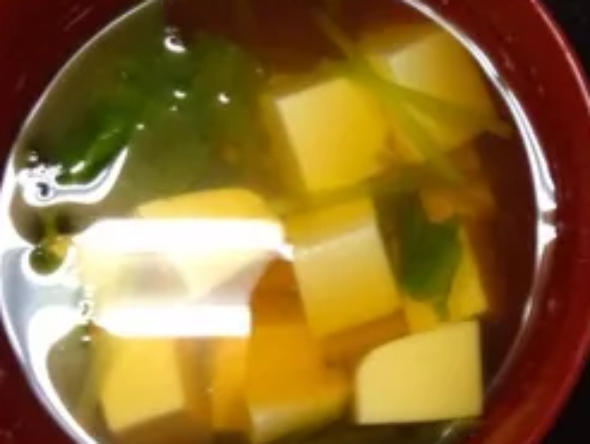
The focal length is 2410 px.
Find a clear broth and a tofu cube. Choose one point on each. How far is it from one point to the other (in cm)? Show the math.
Clear broth: pixel (253, 270), depth ≈ 39.0 cm
Tofu cube: pixel (212, 241), depth ≈ 39.1 cm
Offset across the image ≈ 0.8 cm
Depth offset = 39.1 − 39.0 = 0.1 cm
Straight-line distance = √(offset across the image² + depth offset²) = √(0.8² + 0.1²) = 0.8 cm
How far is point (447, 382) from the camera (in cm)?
38.3
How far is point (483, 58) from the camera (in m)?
0.40
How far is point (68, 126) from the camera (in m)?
0.39
